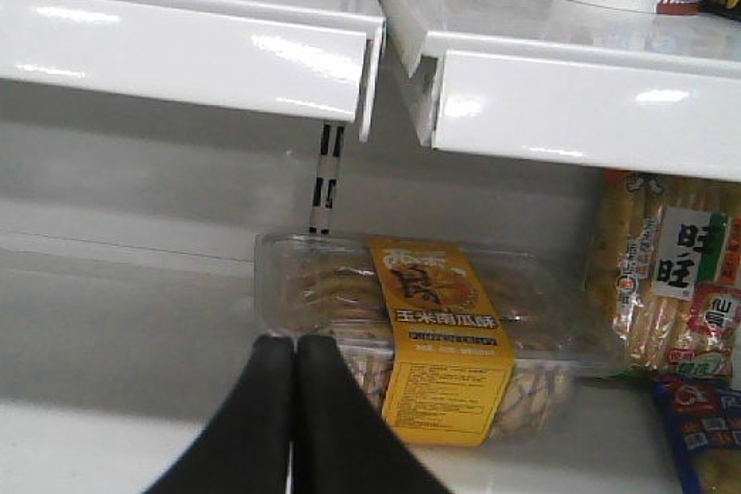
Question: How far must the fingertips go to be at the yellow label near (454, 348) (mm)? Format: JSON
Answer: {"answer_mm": 324}

